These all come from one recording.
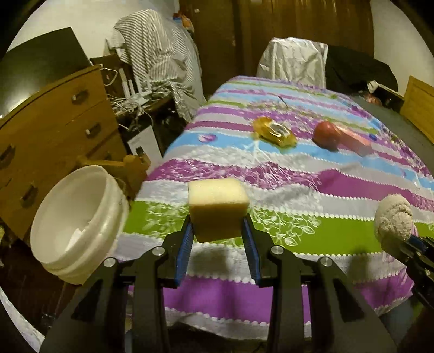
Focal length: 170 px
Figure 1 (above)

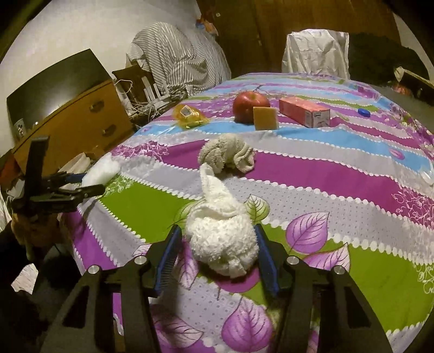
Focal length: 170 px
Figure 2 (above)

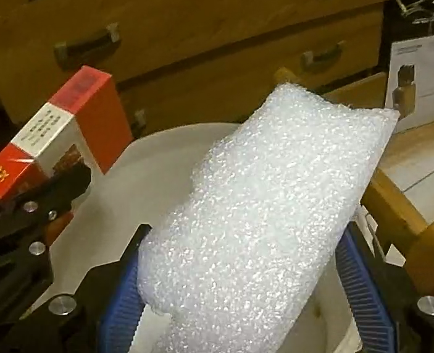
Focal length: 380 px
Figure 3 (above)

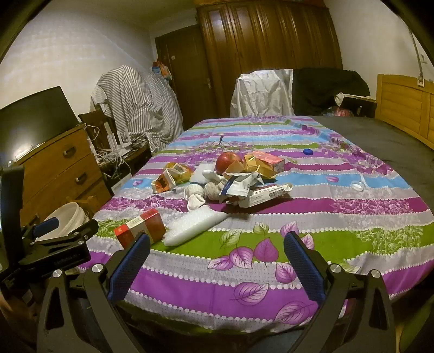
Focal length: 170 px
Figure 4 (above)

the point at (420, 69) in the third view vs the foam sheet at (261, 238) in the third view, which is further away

The point at (420, 69) in the third view

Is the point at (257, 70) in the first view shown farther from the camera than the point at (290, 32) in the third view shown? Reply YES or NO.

YES

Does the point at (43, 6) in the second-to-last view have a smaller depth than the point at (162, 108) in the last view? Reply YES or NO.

YES

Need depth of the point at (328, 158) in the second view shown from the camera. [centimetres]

Roughly 17.5 centimetres

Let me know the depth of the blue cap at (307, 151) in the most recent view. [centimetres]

Roughly 55.2 centimetres

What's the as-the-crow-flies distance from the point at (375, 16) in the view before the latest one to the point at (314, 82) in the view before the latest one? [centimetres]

Roughly 20.4 centimetres

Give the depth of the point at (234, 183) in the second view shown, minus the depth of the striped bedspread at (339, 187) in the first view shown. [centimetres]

-6.1 centimetres

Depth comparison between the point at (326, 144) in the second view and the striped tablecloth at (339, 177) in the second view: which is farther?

The point at (326, 144) in the second view

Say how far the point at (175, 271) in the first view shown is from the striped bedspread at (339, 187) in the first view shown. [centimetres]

Roughly 28.9 centimetres

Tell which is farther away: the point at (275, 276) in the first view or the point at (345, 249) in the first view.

The point at (345, 249) in the first view

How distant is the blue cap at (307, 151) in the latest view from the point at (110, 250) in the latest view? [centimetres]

Roughly 67.4 centimetres

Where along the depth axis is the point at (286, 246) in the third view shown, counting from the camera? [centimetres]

Roughly 10.4 centimetres

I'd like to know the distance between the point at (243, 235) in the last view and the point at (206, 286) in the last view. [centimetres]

Roughly 10.8 centimetres

